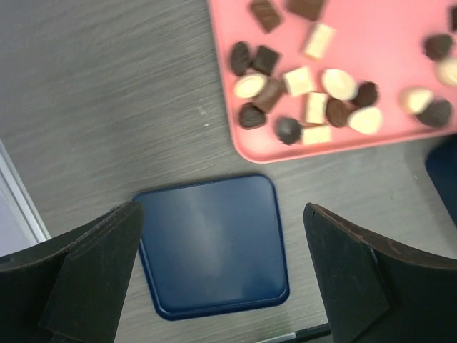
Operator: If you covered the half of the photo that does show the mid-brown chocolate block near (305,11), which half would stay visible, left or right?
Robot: left
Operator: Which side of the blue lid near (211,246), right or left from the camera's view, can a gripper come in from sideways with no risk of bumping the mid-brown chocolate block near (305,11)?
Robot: left
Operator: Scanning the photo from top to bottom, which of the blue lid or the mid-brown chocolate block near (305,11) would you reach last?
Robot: the blue lid
